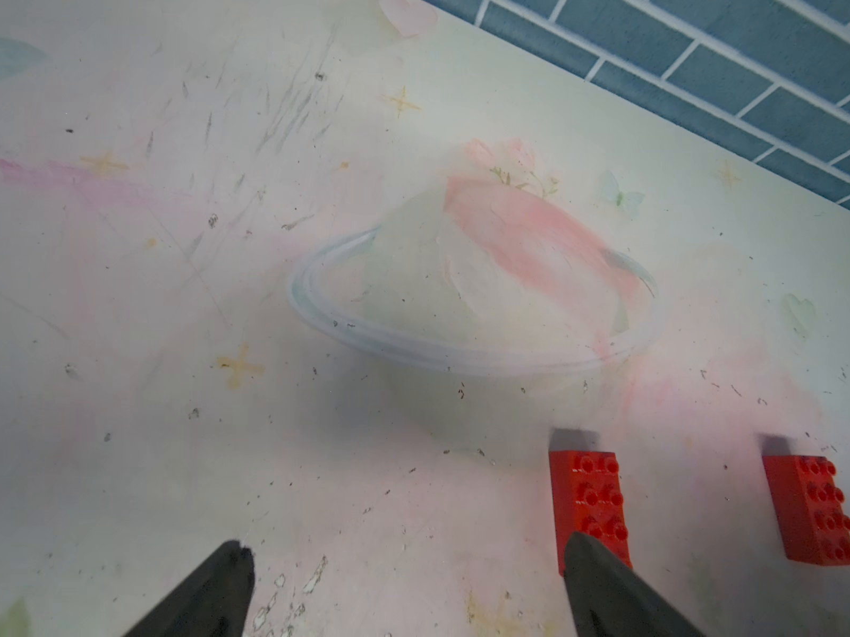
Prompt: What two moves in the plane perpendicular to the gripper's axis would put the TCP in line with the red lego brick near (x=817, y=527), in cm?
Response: Right by 26.3 cm; down by 11.4 cm.

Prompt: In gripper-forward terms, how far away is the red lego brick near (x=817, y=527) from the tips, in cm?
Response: 9.1 cm.

